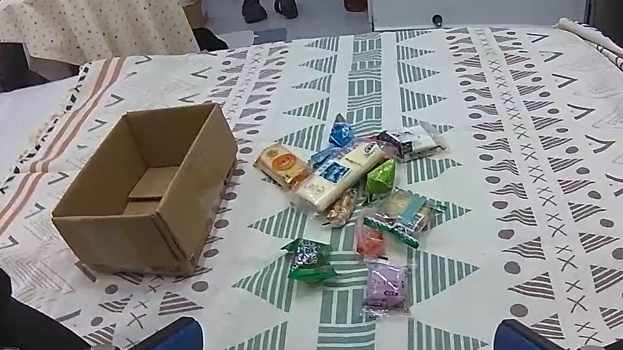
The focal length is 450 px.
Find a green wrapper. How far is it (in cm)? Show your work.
Location: (312, 257)
Edges: (305, 239), (313, 282)
Size in pixels = √((313 - 305)² + (282 - 239)²) = 44 px
Physical size ≈ 4.4 cm
Depth = focal length × physical size / size in pixels = 450 × 4.4 / 44 = 45.0 cm
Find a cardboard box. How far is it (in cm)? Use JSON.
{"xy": [123, 186], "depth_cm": 55.9}
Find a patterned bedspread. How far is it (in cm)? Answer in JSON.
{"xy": [582, 224], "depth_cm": 45.4}
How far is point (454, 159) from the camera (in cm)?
56.5
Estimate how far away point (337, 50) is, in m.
0.838
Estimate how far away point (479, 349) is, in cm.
37.5
